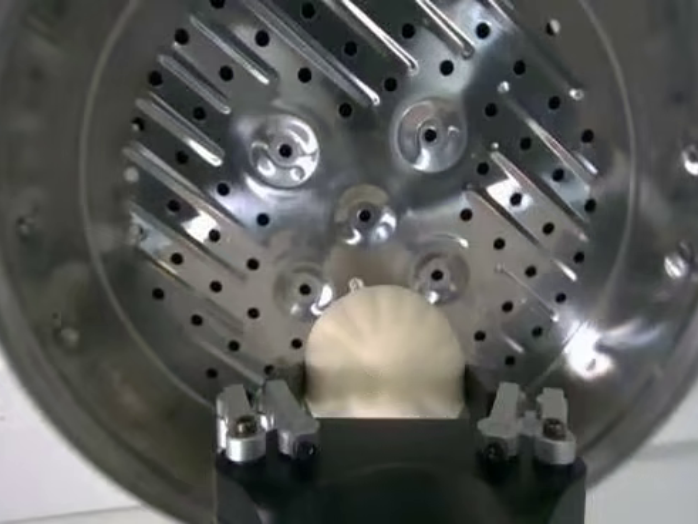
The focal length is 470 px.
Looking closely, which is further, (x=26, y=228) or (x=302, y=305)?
(x=302, y=305)

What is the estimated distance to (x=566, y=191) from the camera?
23.8 centimetres

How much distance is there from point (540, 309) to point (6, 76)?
0.261 meters

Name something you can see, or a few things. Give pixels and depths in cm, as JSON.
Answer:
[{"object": "steamer", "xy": [229, 185], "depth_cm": 23.5}, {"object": "baozi", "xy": [381, 349], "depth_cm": 22.9}]

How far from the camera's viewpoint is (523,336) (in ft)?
0.858

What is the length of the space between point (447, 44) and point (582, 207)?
0.108 meters

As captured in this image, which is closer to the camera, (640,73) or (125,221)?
(640,73)

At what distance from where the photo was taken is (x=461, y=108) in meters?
0.225

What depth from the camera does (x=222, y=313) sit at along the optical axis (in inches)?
10.12

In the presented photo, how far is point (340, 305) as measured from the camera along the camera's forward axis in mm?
239

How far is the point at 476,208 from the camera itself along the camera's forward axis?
0.784ft

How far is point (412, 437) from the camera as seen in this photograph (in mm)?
155

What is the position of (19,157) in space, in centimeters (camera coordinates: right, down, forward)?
(-12.9, -4.1, 18.4)

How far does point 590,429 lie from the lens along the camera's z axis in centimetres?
21.1

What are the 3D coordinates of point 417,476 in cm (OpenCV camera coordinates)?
(2.0, 6.3, 13.5)

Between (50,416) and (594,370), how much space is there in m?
0.252

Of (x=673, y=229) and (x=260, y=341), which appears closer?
(x=673, y=229)

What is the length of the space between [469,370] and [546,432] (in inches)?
2.95
